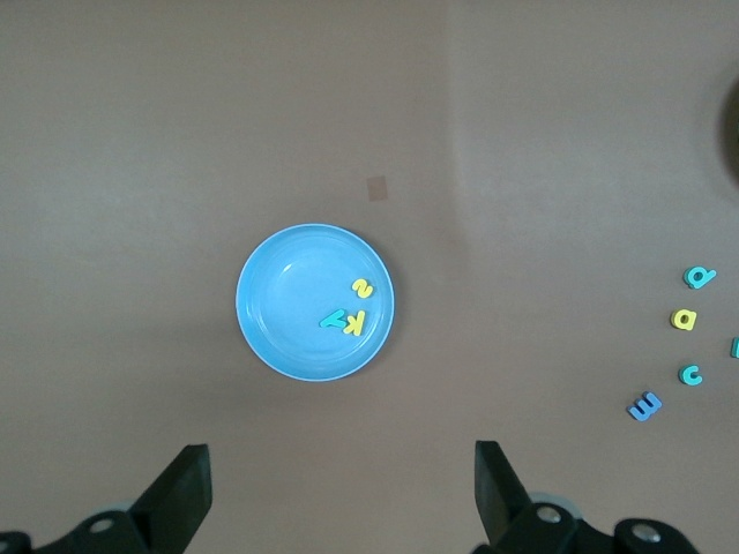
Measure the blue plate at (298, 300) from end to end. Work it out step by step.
Physical size ~ 19.9 cm
Opposite edges: (236, 302), (394, 302)
Apparent size = 394 - 236 = 158 px
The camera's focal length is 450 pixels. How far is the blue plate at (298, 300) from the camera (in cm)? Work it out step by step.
Distance = focal length * physical size / apparent size = 450 * 19.9 / 158 = 56.7 cm
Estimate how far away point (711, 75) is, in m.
0.54
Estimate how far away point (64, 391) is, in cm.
60.8
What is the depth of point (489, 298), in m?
0.57
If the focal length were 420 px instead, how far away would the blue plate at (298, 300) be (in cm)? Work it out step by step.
Distance = focal length * physical size / apparent size = 420 * 19.9 / 158 = 52.9 cm
